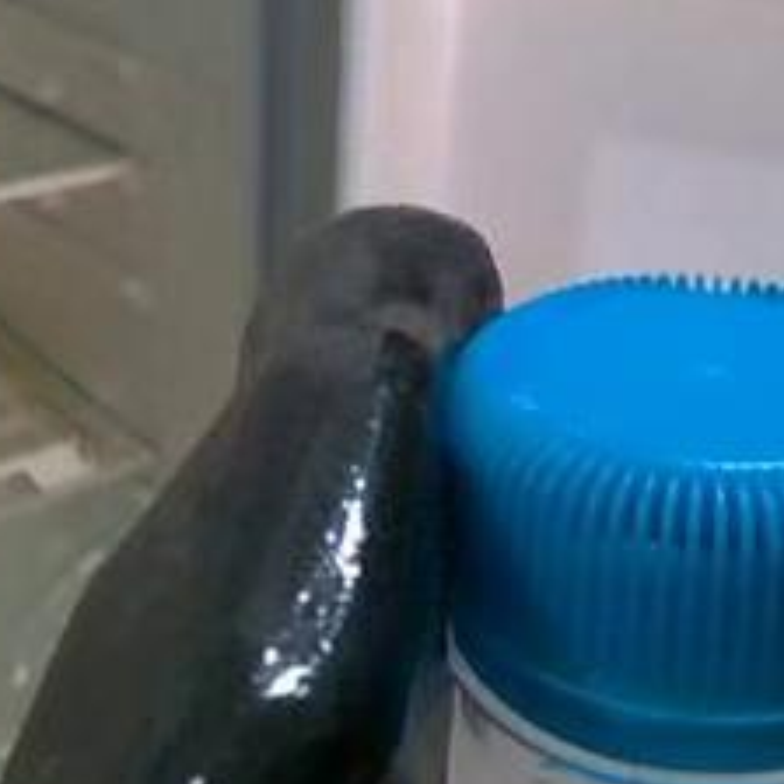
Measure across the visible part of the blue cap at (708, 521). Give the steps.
True size ≈ 2.6 cm
Edge pixels: (708, 285), (708, 771)
Size in the image = 771 - 285 = 486 px
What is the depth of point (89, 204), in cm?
78.8
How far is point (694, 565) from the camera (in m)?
0.067
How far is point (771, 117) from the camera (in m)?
0.622
